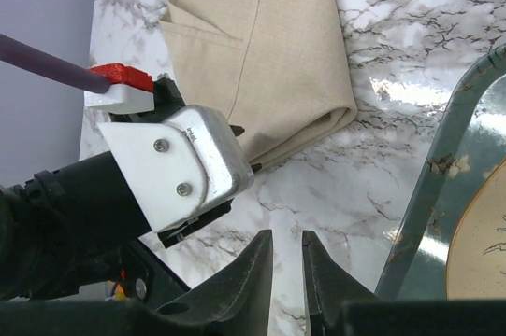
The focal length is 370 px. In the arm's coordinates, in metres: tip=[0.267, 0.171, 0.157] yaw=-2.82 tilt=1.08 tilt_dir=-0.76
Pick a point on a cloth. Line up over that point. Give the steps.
Cloth: at (253, 30)
Where the gripper would land: (419, 222)
Offset right in the image: about -0.170 m
Offset up in the image: about 0.186 m
Image right, in the arm's axes = (cos(yaw), sin(yaw)) = (cos(-2.82), sin(-2.82)) = (-0.949, -0.316)
Image up, in the arm's axes = (-sin(yaw), cos(yaw)) = (0.316, -0.949)
Move = offset right * image right + offset up * image up = -0.170 * (-0.949, -0.316) + 0.186 * (0.316, -0.949) = (0.220, -0.123) m
Goal = tip + move = (0.267, 0.171) + (0.220, -0.123) = (0.487, 0.048) m
Length of the move = sqrt(0.220^2 + (-0.123)^2) = 0.252 m
Lined up before moving (within 0.02 m)? 0.252 >= 0.02, so no
